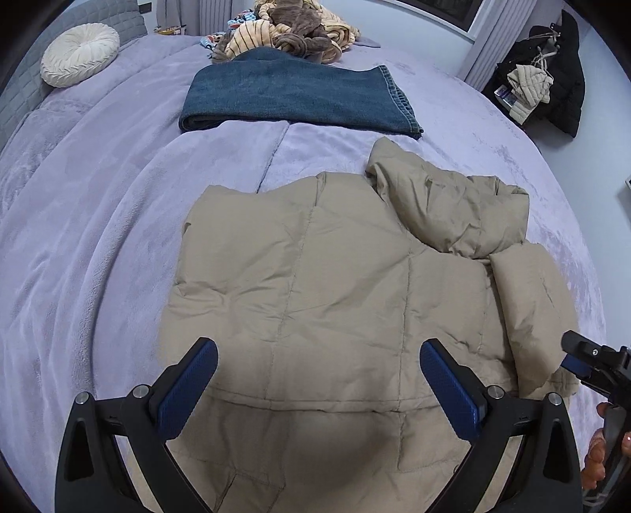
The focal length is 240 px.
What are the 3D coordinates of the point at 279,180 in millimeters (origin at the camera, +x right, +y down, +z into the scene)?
(-45, -106, 278)

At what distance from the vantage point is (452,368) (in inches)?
3.09

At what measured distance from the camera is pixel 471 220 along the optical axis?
0.783 feet

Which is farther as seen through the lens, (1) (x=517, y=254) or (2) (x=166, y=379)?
(1) (x=517, y=254)

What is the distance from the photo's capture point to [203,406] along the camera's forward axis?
14.3 cm

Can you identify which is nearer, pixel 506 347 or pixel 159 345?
pixel 159 345

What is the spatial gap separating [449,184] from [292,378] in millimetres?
254

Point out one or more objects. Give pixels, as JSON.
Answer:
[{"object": "rack", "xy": [544, 48]}, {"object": "round cream cushion", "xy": [80, 53]}]

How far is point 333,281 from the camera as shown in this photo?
195 millimetres

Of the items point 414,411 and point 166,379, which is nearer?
point 166,379

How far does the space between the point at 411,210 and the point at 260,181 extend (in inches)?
6.90

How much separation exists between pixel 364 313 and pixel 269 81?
382mm

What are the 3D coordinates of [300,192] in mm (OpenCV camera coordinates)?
(-15, -74, 230)

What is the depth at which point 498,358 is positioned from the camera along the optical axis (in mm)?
192

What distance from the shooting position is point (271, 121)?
0.999 ft

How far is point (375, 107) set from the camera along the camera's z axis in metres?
0.339

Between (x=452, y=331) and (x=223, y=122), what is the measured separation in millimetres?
389

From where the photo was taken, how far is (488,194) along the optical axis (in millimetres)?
242
